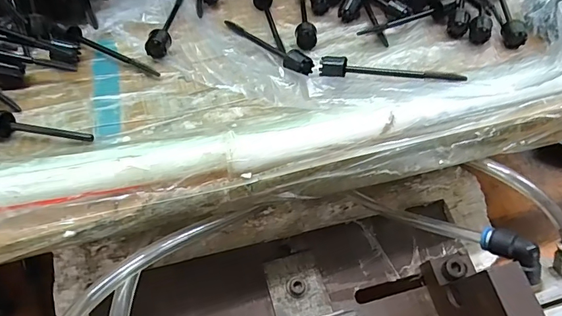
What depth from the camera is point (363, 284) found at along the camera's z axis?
10.85 inches

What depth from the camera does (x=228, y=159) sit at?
204 millimetres

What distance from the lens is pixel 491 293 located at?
8.45 inches

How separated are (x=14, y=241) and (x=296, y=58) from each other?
183 millimetres

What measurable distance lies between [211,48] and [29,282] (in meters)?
0.215

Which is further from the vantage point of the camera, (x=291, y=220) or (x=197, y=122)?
(x=291, y=220)

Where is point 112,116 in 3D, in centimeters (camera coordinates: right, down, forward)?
(-9.8, -2.4, 24.4)

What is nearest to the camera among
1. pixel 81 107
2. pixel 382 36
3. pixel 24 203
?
pixel 24 203

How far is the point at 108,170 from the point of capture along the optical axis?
0.639 ft

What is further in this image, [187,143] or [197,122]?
[197,122]

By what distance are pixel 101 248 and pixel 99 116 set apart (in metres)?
0.094

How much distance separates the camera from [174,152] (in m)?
0.199

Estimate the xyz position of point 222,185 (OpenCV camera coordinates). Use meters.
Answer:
(-0.029, 0.013, 0.207)

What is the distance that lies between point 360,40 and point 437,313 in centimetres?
19.4

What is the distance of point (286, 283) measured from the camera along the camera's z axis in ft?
0.868

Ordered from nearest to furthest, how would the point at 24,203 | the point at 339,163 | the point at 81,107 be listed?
the point at 24,203 < the point at 339,163 < the point at 81,107

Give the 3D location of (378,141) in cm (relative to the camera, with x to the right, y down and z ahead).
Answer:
(5.2, -0.9, 22.4)

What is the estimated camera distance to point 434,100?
0.753ft

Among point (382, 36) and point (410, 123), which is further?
point (382, 36)

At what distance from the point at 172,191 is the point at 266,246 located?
9.8 cm

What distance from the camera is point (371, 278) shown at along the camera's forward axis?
27.8 cm

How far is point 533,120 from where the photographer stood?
248 mm
